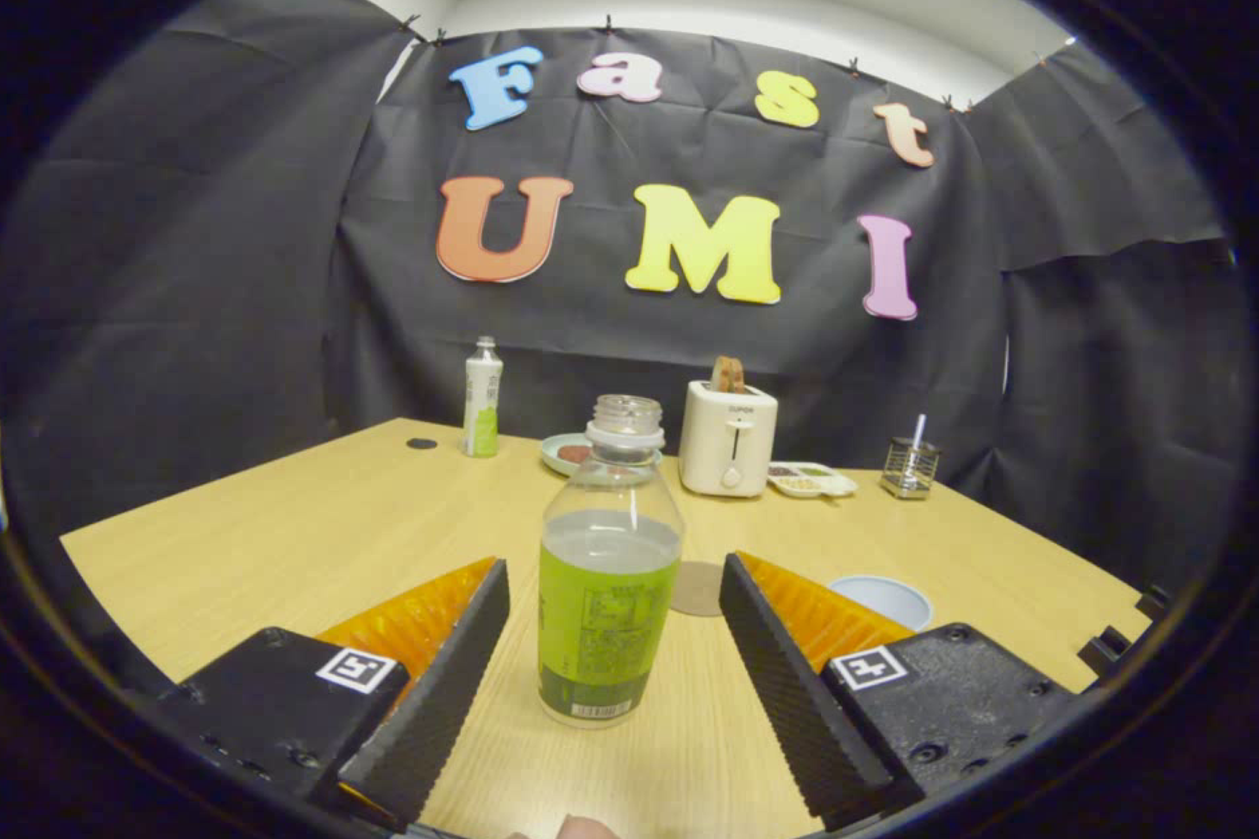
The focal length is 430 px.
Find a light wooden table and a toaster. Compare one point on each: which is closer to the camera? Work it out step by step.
Light wooden table: pixel (312, 531), depth ≈ 32.3 cm
Toaster: pixel (729, 438), depth ≈ 59.6 cm
Depths: 32.3 < 59.6
Closer: light wooden table
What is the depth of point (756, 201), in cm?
90.8
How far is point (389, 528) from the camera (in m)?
0.373
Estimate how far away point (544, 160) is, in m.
0.898
